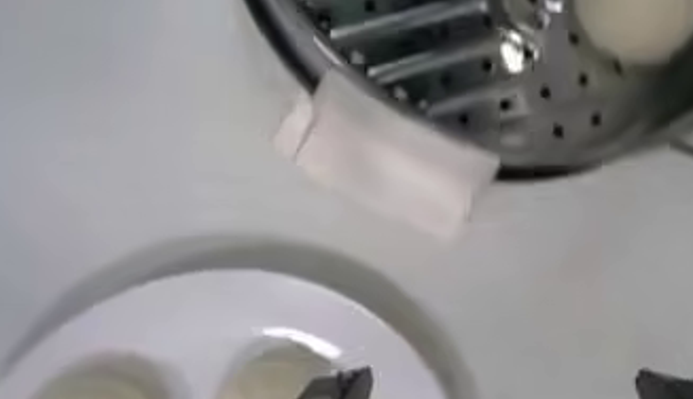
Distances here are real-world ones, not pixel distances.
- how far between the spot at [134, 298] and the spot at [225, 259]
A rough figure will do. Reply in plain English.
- The distance separating the spot at [134, 298] and the spot at [225, 259] is roughly 61 millimetres.
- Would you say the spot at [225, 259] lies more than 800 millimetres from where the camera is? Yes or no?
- no
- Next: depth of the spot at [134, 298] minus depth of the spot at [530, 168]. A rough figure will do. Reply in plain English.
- Measured from the camera, the spot at [134, 298] sits behind the spot at [530, 168] by 109 millimetres.
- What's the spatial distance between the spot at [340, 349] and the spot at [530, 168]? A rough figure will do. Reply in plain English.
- The spot at [340, 349] and the spot at [530, 168] sit about 201 millimetres from each other.
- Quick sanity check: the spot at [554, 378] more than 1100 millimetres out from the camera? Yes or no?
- no
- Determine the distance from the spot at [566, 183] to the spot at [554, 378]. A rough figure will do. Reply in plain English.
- Going straight from the spot at [566, 183] to the spot at [554, 378] covers 151 millimetres.
